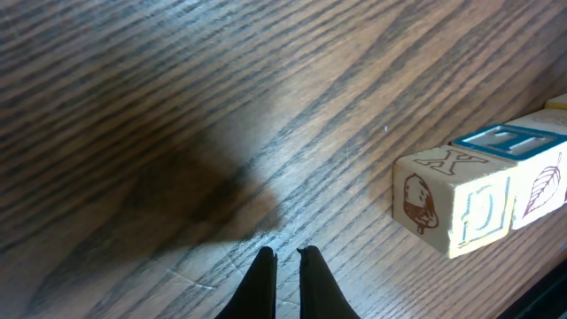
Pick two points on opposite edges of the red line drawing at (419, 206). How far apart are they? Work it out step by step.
Physical size ~ 2.0 cm
Opposite edges: (406, 179), (431, 228)
Size in pixels = sqrt((431 - 406)**2 + (228 - 179)**2) = 55 px
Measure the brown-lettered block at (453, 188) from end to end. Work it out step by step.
Physical size ~ 4.4 cm
Opposite edges: (451, 257), (455, 147)
Size in pixels = sqrt((455 - 451)**2 + (257 - 147)**2) = 110 px
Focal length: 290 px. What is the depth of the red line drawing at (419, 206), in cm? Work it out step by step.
Depth = focal length * physical size / size in pixels = 290 * 2.0 / 55 = 10.5 cm
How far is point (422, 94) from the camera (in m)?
0.113
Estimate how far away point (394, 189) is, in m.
0.122
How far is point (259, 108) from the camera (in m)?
0.093
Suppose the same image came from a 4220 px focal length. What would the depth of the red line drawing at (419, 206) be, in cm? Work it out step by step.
Depth = focal length * physical size / size in pixels = 4220 * 2.0 / 55 = 153.5 cm
